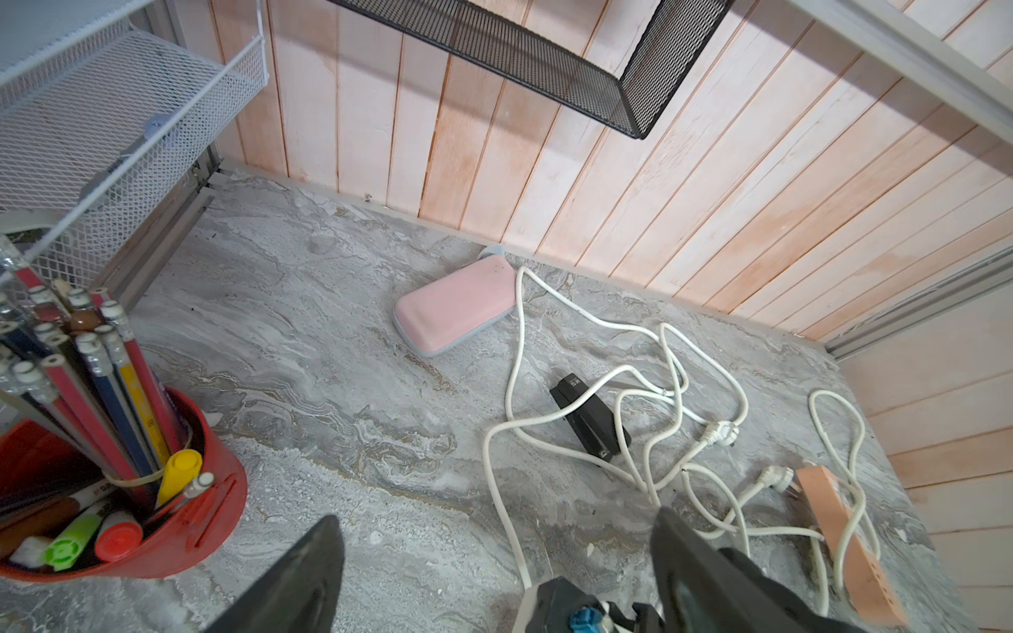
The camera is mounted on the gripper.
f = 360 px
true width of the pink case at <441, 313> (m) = 0.071
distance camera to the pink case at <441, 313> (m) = 0.398
